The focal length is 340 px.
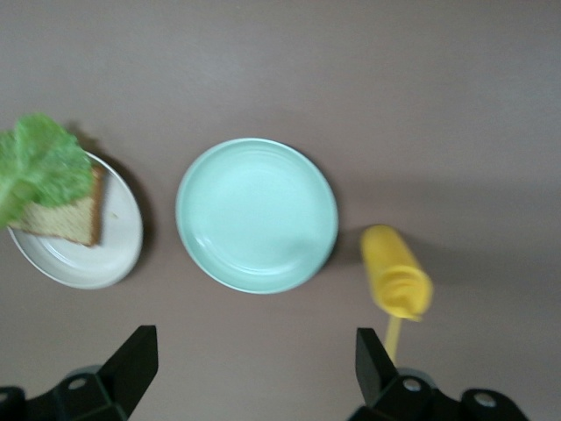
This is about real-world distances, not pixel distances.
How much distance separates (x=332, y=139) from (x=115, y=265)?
1.145 feet

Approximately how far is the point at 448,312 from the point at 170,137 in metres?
0.426

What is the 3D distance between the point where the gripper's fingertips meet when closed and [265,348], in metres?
0.359

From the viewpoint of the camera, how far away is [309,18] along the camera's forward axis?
377mm

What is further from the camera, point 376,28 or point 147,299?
point 147,299

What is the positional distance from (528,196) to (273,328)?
0.362 m

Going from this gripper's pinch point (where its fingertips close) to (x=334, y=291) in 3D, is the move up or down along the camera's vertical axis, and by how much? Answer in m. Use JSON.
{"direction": "down", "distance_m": 0.047}

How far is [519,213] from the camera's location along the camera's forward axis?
0.397 meters

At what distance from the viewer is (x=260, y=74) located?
0.399m

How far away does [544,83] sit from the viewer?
0.361 m

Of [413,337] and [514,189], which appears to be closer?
[514,189]

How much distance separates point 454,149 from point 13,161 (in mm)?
524

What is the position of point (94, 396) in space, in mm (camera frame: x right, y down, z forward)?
(-56, 55, 100)

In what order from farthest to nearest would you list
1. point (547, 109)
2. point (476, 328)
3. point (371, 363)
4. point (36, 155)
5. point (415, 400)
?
point (476, 328)
point (36, 155)
point (547, 109)
point (371, 363)
point (415, 400)

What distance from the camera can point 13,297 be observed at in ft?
1.746

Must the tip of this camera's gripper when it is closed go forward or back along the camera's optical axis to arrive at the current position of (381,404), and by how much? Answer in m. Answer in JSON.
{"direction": "back", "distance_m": 0.069}

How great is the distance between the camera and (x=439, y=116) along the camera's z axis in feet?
1.257

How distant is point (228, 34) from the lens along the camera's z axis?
393 mm

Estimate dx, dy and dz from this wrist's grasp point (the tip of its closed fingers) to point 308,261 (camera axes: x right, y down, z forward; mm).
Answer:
(43, 4, 268)

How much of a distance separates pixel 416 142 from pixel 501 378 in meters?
0.343

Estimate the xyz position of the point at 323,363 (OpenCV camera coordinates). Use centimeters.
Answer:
(5.8, 21.9, 48.7)

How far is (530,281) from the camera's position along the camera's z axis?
16.35 inches

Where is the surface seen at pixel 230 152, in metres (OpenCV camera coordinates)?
(-0.063, -0.072, 0.411)

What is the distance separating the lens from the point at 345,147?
1.335 ft

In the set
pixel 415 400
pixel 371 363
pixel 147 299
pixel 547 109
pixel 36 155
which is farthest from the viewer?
pixel 147 299

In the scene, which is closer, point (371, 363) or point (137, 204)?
point (371, 363)

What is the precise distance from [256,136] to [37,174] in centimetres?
27.3
